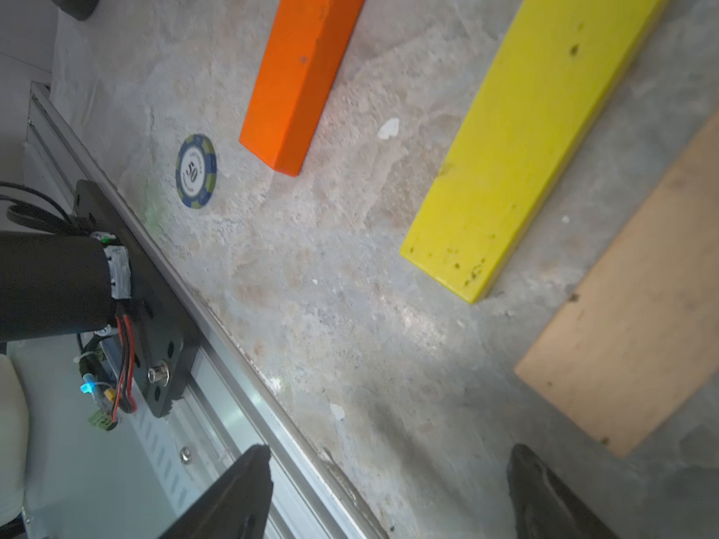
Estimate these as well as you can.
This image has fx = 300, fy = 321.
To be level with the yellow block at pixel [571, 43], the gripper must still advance 27 millimeters.
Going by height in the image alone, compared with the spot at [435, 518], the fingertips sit higher.
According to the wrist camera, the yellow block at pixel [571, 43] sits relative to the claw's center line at 104 millimeters up.
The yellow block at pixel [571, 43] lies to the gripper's right.
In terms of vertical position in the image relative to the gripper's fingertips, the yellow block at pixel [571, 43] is further up.
